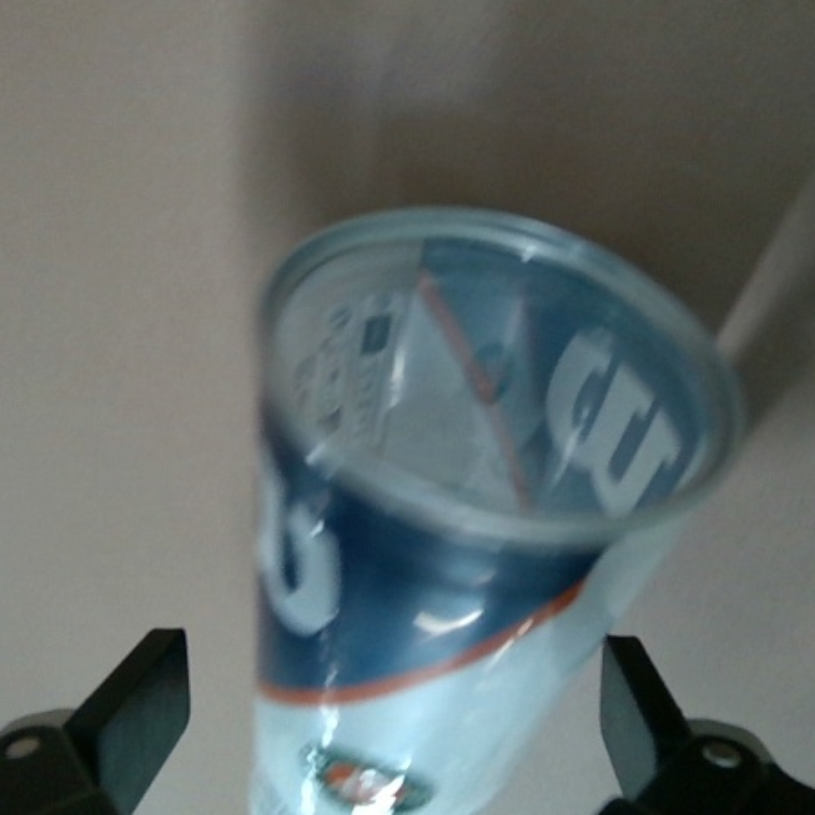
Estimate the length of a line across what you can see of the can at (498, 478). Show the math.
Actual size ~ 13.3 cm
Opposite edges: (492, 796), (504, 214)
Size in the image = sqrt((504 - 492)**2 + (796 - 214)**2) = 582 px
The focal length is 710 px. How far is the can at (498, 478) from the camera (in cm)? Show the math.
Depth = focal length * actual size / size in the image = 710 * 13.3 / 582 = 16.2 cm
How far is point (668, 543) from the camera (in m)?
0.15
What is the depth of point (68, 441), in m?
0.23
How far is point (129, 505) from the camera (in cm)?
24.3
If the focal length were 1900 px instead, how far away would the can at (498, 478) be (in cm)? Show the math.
Depth = focal length * actual size / size in the image = 1900 * 13.3 / 582 = 43.4 cm
